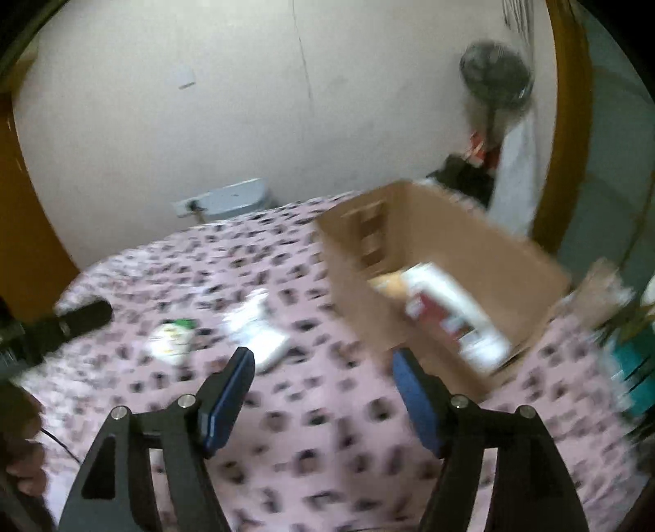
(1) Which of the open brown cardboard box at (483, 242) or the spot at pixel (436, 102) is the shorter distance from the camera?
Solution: The open brown cardboard box at (483, 242) is nearer.
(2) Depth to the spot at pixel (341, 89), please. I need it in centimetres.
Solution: 90.3 cm from the camera.
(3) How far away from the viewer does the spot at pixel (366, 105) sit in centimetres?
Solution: 96.6 cm, roughly.
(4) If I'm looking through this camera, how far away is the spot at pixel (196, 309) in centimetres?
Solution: Around 40.3 cm.
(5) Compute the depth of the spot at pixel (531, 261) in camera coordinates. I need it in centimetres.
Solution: Estimated at 18.2 cm.
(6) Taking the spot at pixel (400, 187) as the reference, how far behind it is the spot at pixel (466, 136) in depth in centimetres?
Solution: Around 79.2 cm, I think.
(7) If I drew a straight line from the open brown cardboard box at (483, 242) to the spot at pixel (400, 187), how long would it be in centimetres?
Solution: Estimated: 12.4 cm.
